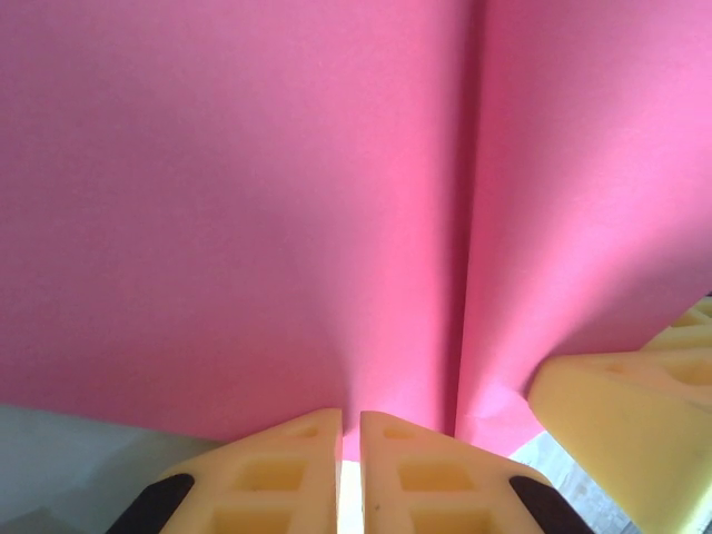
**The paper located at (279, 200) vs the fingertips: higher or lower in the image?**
higher

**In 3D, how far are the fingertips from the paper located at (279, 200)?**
5.4 cm

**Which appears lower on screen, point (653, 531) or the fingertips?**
point (653, 531)

